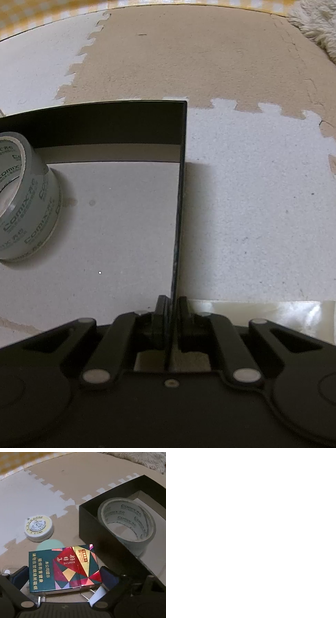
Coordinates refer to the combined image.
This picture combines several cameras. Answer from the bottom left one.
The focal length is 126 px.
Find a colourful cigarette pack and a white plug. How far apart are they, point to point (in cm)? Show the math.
Colourful cigarette pack: pixel (65, 567), depth ~ 13.8 cm
White plug: pixel (97, 596), depth ~ 13.3 cm
Gap in the image plane ~ 5.1 cm
Depth gap = 13.8 - 13.3 = 0.5 cm
Total distance = sqrt(gap in the image plane**2 + depth gap**2) = sqrt(5.1**2 + 0.5**2) = 5.1 cm
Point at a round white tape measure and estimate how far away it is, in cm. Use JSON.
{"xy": [39, 528], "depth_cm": 20.7}
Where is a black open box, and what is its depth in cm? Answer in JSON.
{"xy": [98, 523], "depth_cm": 13.9}
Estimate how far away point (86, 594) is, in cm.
15.9
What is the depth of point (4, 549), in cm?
21.1
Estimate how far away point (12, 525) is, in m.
0.241
